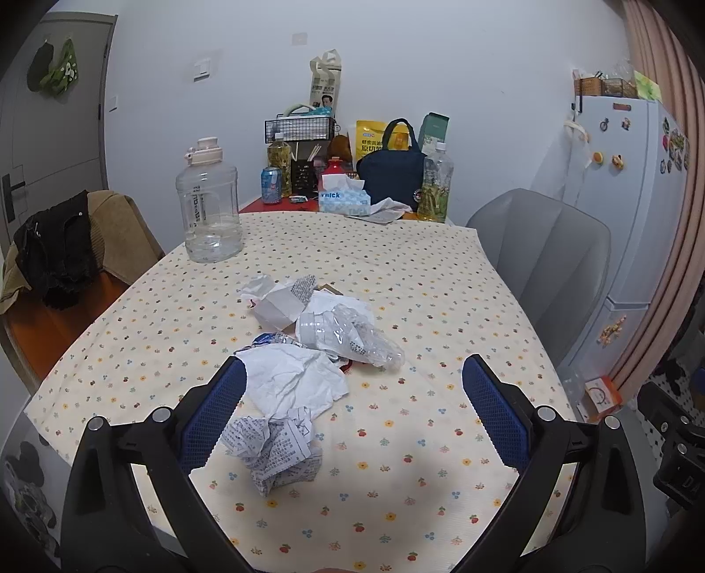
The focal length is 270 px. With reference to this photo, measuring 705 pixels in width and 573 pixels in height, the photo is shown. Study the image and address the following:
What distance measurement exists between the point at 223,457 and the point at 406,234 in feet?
1.912

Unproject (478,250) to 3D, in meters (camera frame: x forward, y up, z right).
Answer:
(0.599, 0.077, 0.303)

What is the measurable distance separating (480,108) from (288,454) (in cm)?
128.6

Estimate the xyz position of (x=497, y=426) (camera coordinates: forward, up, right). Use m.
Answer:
(0.073, -0.049, 0.049)

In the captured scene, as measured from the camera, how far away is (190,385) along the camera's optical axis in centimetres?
22.9

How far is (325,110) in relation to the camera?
0.868 m

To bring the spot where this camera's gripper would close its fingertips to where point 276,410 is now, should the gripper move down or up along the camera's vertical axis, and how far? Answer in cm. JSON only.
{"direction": "down", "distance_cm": 7.5}

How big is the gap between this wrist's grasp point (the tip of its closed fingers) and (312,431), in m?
0.074

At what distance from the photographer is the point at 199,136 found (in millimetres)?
1004

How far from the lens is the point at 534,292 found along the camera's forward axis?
641 millimetres

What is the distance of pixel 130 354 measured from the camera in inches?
9.64

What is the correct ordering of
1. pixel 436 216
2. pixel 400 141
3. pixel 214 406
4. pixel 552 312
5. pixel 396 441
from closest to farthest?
pixel 214 406, pixel 396 441, pixel 552 312, pixel 436 216, pixel 400 141

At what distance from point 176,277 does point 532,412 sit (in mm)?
503

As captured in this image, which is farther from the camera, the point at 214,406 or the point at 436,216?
the point at 436,216

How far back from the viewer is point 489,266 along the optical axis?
52.7 centimetres

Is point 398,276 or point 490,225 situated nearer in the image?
point 398,276

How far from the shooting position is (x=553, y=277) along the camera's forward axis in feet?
1.911

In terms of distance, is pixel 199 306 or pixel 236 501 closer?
pixel 236 501

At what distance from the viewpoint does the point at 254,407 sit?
222 mm

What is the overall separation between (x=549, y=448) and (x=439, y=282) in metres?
0.412

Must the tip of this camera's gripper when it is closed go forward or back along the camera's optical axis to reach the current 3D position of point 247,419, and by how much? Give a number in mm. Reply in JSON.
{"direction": "forward", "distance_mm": 34}

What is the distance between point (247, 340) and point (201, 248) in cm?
25.0

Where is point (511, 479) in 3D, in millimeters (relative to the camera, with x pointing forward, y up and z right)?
(157, -171, 138)

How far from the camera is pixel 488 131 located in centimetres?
94.4

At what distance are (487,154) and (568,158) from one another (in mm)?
466

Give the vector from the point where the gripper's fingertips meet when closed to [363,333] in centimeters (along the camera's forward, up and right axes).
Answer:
(12.4, -1.4, 1.1)

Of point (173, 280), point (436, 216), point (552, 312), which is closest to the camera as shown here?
point (173, 280)
